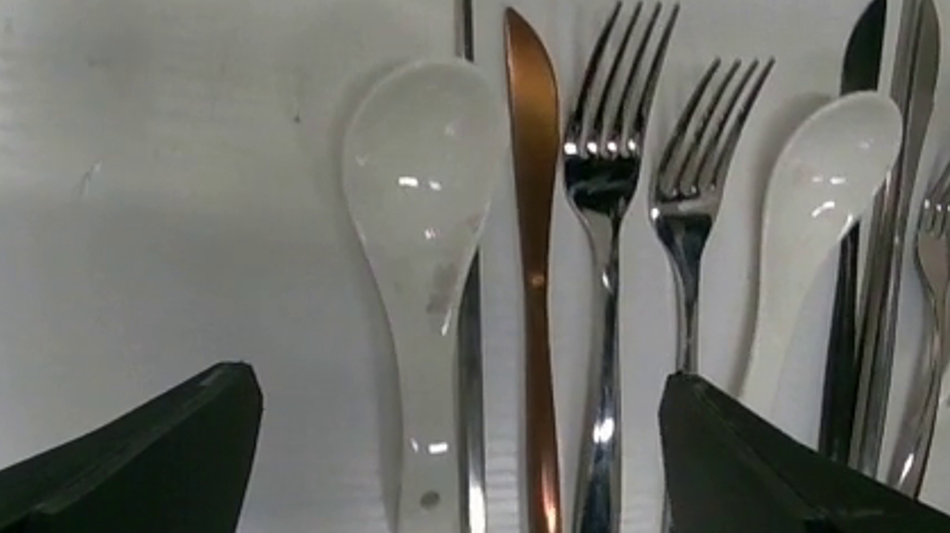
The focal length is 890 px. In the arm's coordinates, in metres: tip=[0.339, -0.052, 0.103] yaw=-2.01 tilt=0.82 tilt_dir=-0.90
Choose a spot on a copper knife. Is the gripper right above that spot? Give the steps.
Copper knife: at (533, 305)
Going straight down, the gripper lands at: (314, 301)
Offset right in the picture ~ 0.063 m
Offset up in the picture ~ -0.005 m
Picture right, in the arm's axes = (cos(yaw), sin(yaw)) = (cos(-2.01), sin(-2.01)) = (-0.425, -0.905)
Picture up, in the arm's axes = (-sin(yaw), cos(yaw)) = (0.905, -0.425)
Move = offset right * picture right + offset up * picture up = 0.063 * (-0.425, -0.905) + (-0.005) * (0.905, -0.425) = (-0.031, -0.055) m
Target = tip + move = (0.339, -0.052) + (-0.031, -0.055) = (0.308, -0.107) m
Distance to move = sqrt((-0.031)**2 + (-0.055)**2) = 0.063 m
Lined up (within 0.02 m)? 0.063 >= 0.02, so no
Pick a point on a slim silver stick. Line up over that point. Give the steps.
Slim silver stick: at (468, 418)
Going straight down, the gripper lands at: (314, 301)
Offset right in the picture ~ 0.044 m
Offset up in the picture ~ -0.037 m
Picture right, in the arm's axes = (cos(yaw), sin(yaw)) = (cos(-2.01), sin(-2.01)) = (-0.425, -0.905)
Picture up, in the arm's axes = (-sin(yaw), cos(yaw)) = (0.905, -0.425)
Move = offset right * picture right + offset up * picture up = 0.044 * (-0.425, -0.905) + (-0.037) * (0.905, -0.425) = (-0.052, -0.024) m
Target = tip + move = (0.339, -0.052) + (-0.052, -0.024) = (0.287, -0.076) m
Distance to move = sqrt((-0.052)**2 + (-0.024)**2) = 0.057 m
Lined up to begin with (within 0.02 m)? 0.057 >= 0.02, so no
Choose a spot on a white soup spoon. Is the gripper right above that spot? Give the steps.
White soup spoon: at (420, 191)
Going straight down, the gripper lands at: (314, 301)
Offset right in the picture ~ 0.027 m
Offset up in the picture ~ 0.028 m
Picture right, in the arm's axes = (cos(yaw), sin(yaw)) = (cos(-2.01), sin(-2.01)) = (-0.425, -0.905)
Picture up, in the arm's axes = (-sin(yaw), cos(yaw)) = (0.905, -0.425)
Move = offset right * picture right + offset up * picture up = 0.027 * (-0.425, -0.905) + 0.028 * (0.905, -0.425) = (0.014, -0.036) m
Target = tip + move = (0.339, -0.052) + (0.014, -0.036) = (0.353, -0.088) m
Distance to move = sqrt(0.014**2 + (-0.036)**2) = 0.039 m
Lined up (within 0.02 m)? 0.039 >= 0.02, so no
